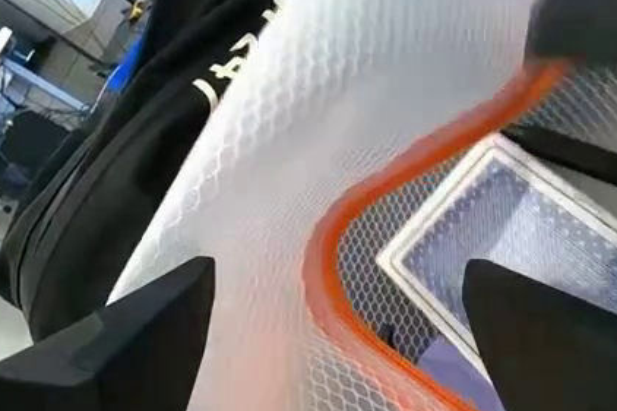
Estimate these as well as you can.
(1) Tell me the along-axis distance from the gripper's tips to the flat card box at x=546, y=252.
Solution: 2.8 in
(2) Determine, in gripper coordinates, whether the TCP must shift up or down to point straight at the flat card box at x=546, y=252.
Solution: down
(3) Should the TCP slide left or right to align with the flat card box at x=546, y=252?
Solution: right
